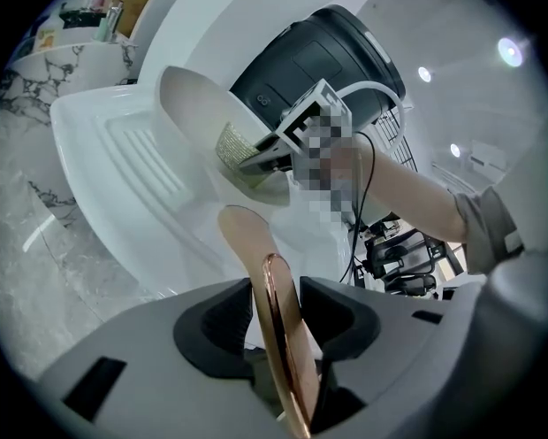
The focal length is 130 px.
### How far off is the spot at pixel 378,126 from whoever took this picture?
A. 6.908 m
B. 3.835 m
B

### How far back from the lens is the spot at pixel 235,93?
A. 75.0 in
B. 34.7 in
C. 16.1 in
C

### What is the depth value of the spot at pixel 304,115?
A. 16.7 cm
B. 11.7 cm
B

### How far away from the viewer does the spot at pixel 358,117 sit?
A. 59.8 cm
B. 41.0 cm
B

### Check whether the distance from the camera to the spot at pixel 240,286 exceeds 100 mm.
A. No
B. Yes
A

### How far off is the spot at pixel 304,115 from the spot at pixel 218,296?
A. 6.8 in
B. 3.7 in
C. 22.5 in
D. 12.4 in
A

